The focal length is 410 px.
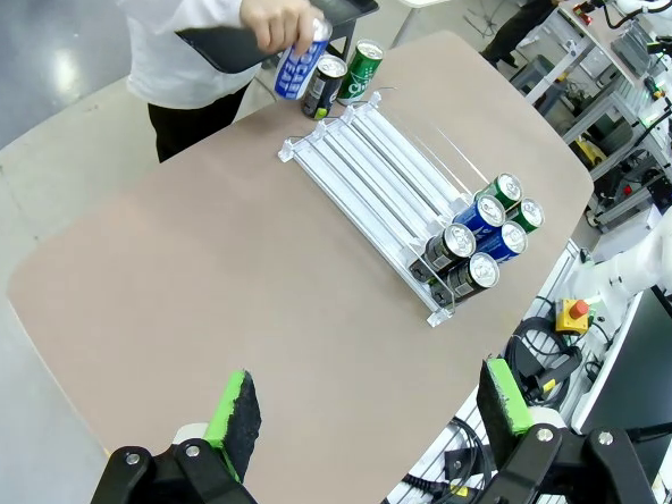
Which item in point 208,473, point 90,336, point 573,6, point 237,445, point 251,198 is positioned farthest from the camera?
point 573,6

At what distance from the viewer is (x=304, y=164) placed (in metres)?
0.668

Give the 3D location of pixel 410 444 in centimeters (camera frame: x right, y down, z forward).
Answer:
(11.0, 28.3, 55.6)

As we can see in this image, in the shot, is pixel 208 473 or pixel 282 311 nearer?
pixel 208 473

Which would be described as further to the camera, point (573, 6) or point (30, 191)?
point (573, 6)

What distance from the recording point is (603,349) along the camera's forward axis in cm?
92.3

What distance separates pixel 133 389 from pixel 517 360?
75.2 cm

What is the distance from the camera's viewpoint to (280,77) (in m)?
0.570

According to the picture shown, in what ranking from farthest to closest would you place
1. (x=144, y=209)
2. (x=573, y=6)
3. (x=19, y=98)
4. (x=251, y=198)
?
(x=573, y=6) → (x=19, y=98) → (x=251, y=198) → (x=144, y=209)

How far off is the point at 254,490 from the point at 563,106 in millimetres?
3202

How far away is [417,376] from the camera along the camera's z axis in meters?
0.599

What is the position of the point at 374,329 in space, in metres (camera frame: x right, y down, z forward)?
(0.057, 0.116, 0.605)

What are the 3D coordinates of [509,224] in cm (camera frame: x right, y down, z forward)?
(25.7, -4.2, 57.6)

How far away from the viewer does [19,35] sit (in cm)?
154.1

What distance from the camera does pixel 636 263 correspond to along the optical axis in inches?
30.44

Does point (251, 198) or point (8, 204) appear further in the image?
point (8, 204)

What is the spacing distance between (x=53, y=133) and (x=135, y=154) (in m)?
0.421

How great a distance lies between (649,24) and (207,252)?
346.9 cm

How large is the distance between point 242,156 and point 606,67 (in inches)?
131.79

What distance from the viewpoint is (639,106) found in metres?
1.620

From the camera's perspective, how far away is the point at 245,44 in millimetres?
601

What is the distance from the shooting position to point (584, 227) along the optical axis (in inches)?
89.72

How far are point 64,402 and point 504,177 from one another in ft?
4.694
